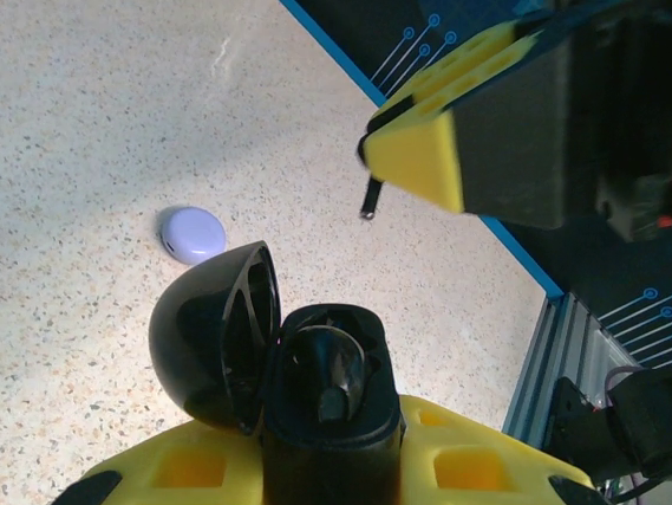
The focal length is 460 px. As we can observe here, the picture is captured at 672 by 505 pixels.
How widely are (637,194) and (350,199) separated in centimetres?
40.1

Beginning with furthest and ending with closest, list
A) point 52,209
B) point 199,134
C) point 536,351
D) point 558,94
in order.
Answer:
point 536,351 → point 199,134 → point 52,209 → point 558,94

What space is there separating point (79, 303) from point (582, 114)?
0.954 ft

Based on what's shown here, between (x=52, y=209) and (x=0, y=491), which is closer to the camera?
(x=0, y=491)

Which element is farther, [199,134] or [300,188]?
[300,188]

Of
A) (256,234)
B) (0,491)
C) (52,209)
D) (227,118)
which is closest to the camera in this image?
(0,491)

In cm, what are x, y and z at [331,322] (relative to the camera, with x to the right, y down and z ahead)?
(-0.1, 1.4, 9.2)

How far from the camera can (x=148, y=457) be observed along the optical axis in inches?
2.55

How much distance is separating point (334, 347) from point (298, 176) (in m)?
0.440

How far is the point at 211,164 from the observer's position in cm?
43.0

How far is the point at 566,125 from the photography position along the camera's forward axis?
138 millimetres

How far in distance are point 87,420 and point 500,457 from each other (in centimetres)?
25.8

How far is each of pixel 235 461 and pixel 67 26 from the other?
491mm

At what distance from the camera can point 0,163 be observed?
30.9 cm

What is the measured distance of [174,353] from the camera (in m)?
0.064

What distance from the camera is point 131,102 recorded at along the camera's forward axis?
0.415 metres

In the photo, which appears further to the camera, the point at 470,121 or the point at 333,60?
the point at 333,60

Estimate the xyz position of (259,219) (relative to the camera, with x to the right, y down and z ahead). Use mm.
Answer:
(-71, -31, 426)

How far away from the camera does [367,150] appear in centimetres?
16.8

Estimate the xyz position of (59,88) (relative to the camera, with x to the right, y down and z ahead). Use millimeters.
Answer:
(-231, -137, 375)

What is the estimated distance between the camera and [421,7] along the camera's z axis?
2.293ft

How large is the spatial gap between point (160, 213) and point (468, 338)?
0.347 m

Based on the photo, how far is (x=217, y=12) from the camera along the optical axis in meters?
0.597
